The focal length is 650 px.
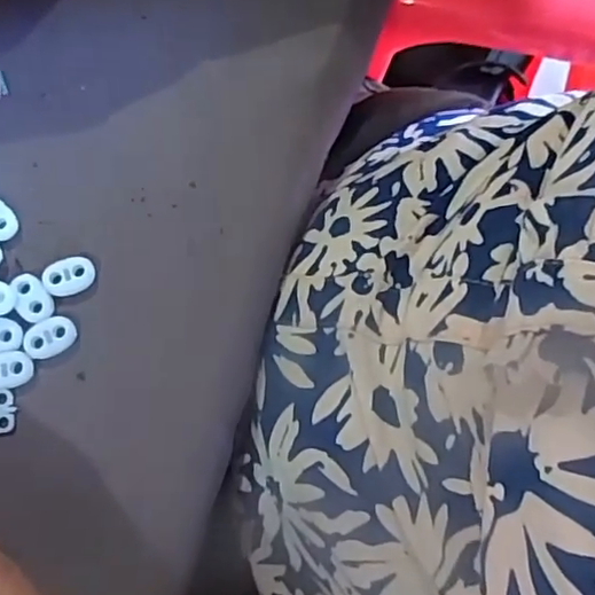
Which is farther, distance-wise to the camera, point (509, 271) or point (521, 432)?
point (509, 271)

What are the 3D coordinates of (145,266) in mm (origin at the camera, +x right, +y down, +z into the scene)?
(-68, -13, 280)

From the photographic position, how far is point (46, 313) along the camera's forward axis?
0.883 feet

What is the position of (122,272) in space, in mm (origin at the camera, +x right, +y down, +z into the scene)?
(-78, -10, 279)

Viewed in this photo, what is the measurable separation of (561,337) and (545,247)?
30 millimetres

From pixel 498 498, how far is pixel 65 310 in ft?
0.610

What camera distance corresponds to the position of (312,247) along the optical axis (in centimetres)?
30.0

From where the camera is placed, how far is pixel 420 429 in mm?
231

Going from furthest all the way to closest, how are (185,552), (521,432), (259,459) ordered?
(259,459)
(185,552)
(521,432)

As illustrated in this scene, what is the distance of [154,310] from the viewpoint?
0.911 feet

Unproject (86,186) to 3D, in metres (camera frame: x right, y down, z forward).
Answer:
(-0.097, -0.050, 0.289)

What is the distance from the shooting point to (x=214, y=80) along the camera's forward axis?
301mm

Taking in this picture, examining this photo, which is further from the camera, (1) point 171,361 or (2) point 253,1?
(2) point 253,1

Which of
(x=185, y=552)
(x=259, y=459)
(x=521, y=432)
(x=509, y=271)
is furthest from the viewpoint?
(x=259, y=459)

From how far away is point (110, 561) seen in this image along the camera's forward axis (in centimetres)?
25.2

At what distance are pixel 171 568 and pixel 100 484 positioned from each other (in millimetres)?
45

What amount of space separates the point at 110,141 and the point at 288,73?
89mm

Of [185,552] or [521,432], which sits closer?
[521,432]

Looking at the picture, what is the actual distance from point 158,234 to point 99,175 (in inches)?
1.57

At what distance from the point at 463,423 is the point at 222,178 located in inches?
6.01

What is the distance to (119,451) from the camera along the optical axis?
0.265 m

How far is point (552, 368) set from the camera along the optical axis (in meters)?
0.175

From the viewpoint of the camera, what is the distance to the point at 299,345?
0.274 meters
